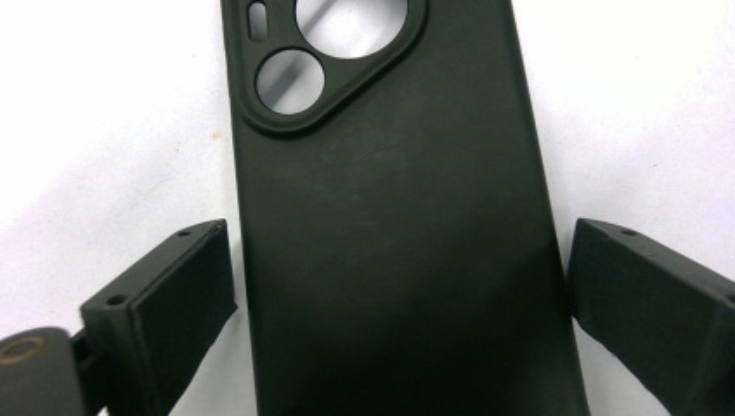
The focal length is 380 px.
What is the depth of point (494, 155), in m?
0.099
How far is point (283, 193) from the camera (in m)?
0.102
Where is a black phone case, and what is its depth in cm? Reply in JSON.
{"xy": [409, 309], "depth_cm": 9.7}
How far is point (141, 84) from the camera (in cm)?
11.3
